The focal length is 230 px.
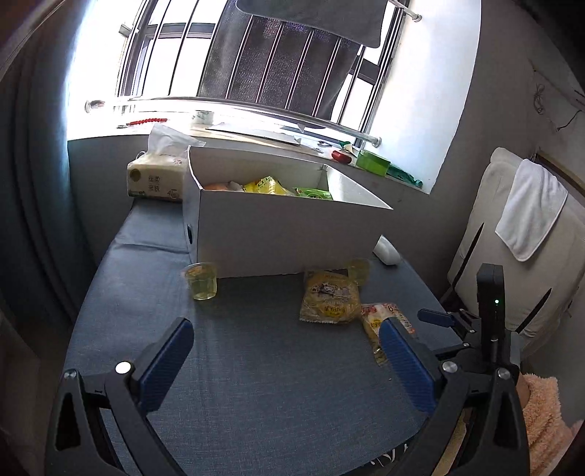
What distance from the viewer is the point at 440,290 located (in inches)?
45.80

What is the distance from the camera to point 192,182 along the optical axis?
234 millimetres

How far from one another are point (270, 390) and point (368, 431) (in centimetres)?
10.9

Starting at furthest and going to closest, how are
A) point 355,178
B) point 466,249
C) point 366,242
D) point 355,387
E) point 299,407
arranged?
point 466,249
point 355,178
point 366,242
point 355,387
point 299,407

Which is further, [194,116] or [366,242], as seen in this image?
[194,116]

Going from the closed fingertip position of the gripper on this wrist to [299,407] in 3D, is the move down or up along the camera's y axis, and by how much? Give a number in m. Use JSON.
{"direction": "down", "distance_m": 0.108}

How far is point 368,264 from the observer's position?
34.2 cm

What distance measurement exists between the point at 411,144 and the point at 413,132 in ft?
0.185

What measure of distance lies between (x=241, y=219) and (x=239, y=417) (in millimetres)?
196

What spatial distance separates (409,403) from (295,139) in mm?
758

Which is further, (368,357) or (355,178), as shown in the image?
(355,178)

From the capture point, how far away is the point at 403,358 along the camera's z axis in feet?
0.264

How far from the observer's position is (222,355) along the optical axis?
197mm

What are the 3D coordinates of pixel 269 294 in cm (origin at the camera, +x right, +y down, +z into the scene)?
(-2.4, 5.3, 28.0)

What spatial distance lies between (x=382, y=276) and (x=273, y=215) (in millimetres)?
247

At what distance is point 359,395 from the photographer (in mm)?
193

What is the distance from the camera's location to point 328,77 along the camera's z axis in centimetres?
74.9

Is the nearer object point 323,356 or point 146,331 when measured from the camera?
point 146,331

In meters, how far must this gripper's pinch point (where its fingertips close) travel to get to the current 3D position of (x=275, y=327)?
0.124

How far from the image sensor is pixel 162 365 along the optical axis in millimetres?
70

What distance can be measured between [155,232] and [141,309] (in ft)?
0.504

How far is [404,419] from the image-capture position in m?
0.172

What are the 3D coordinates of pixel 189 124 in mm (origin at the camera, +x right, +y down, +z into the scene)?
(-310, -403, 575)

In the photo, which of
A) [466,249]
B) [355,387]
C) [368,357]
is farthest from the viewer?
[466,249]

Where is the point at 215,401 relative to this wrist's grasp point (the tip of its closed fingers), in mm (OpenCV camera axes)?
(-63, 94, 27)

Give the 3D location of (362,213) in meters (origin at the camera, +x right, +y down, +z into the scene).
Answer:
(0.104, -0.055, 0.301)

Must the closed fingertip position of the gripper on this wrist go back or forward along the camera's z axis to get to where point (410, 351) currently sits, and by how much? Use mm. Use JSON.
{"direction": "back", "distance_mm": 53}
